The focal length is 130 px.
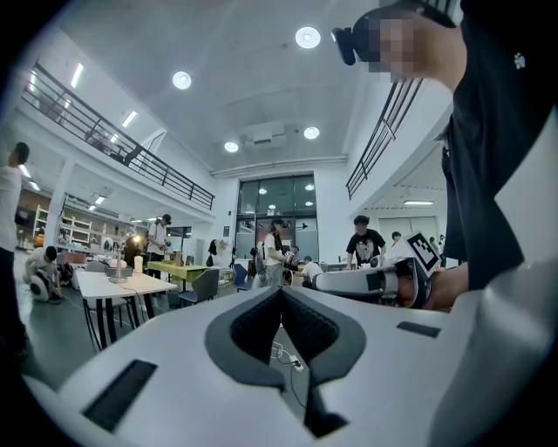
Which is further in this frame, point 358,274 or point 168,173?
point 168,173

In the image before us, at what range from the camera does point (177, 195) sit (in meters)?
3.592

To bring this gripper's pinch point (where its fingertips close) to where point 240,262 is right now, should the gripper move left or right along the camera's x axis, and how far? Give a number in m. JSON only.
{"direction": "left", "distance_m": 1.545}

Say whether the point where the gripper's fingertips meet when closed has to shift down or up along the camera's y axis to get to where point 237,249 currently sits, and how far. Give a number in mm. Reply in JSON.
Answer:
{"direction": "down", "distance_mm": 1057}

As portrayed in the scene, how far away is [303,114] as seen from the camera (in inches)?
147.14

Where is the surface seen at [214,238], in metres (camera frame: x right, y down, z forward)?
(-2.843, 0.690, 5.391)

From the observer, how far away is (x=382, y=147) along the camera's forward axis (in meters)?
2.294

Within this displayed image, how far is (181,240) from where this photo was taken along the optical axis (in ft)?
18.727

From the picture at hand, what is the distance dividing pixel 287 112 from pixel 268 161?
2.133 meters

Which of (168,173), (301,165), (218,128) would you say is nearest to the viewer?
(168,173)

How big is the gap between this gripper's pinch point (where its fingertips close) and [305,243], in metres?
5.020

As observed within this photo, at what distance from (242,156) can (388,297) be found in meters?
6.227

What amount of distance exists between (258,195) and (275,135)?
2.574 meters

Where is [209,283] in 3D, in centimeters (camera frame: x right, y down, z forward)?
(-88.1, 76.4, 147.5)

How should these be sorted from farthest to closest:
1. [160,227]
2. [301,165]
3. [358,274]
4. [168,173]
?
[301,165] > [168,173] > [160,227] > [358,274]

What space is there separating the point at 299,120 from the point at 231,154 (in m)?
3.286

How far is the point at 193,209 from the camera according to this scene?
4.414m

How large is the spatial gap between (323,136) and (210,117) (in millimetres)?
4238

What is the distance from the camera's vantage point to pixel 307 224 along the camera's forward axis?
513.3 centimetres

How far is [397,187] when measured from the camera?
9.301ft

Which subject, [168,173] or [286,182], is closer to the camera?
[168,173]

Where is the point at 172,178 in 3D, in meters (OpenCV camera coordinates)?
(-3.643, -1.511, 3.651)

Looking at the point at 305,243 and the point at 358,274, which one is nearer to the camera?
the point at 358,274

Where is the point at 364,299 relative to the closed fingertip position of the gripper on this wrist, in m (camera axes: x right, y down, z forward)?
(0.093, 0.037, 0.018)

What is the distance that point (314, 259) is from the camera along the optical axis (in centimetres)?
475.9

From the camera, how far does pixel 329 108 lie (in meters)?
3.394

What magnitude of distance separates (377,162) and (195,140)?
6.303 m
